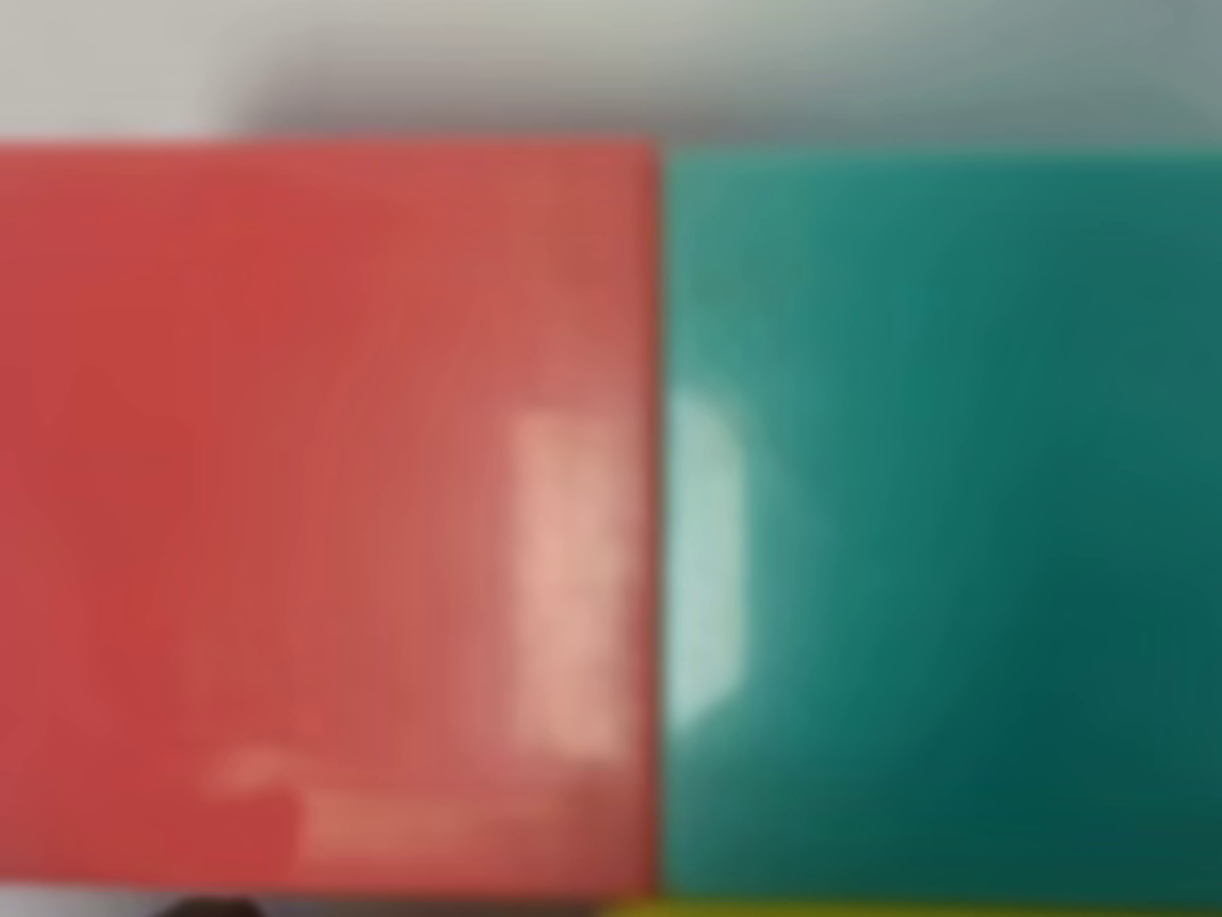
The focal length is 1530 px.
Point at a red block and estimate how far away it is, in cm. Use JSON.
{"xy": [329, 390], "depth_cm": 8.7}
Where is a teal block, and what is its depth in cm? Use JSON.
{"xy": [1064, 448], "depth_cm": 8.5}
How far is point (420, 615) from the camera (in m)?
0.089
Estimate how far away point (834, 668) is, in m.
0.089
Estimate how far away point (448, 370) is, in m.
0.086
